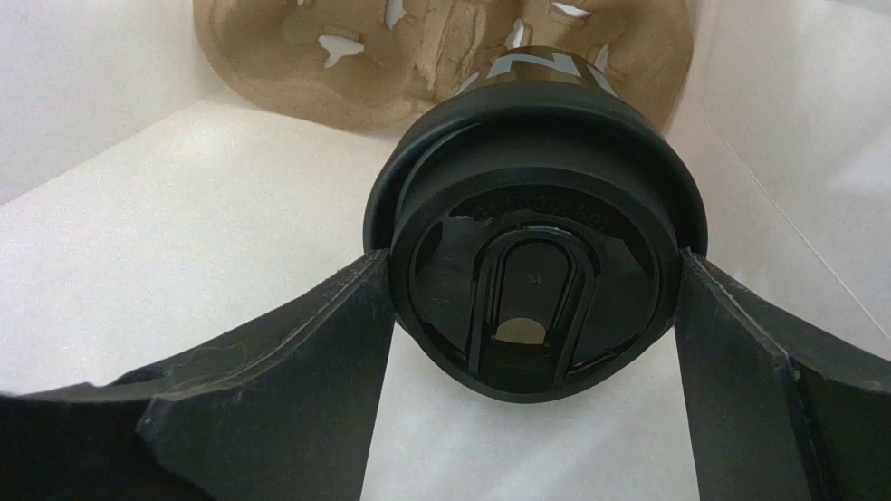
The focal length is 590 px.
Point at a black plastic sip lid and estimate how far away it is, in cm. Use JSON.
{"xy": [535, 216], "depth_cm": 13.3}
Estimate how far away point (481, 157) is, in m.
0.131
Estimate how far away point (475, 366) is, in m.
0.148
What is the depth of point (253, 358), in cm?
8.0
